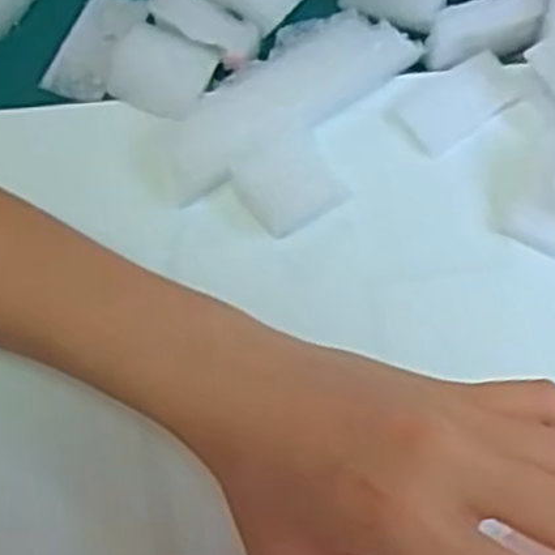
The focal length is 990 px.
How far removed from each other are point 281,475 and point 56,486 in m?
0.11

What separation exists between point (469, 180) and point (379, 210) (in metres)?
0.04

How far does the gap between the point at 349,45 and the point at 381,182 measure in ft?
0.19

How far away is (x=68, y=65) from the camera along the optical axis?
419 millimetres

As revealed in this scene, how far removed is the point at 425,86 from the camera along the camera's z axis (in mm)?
427

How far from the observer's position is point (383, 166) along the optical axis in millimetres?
412

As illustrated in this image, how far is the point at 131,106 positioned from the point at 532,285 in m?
0.18

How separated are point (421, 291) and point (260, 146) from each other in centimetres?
8.6

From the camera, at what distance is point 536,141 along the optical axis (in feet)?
1.38

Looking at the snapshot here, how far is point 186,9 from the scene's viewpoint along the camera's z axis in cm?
40.9

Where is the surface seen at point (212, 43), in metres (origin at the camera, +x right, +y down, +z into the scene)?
(-0.028, -0.099, 0.412)

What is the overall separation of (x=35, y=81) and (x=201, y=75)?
0.239 ft

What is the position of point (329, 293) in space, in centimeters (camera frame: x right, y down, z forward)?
(2.1, 0.6, 39.8)

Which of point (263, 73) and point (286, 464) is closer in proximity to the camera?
point (286, 464)

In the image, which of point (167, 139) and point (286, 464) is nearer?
point (286, 464)

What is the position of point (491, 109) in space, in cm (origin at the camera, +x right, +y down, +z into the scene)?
(9.2, -7.2, 42.3)

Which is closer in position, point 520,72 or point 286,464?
point 286,464

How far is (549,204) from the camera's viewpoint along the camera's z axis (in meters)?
0.40

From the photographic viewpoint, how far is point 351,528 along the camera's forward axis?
0.27m

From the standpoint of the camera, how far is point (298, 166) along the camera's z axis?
0.40 m

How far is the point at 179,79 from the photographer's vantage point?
0.41 metres
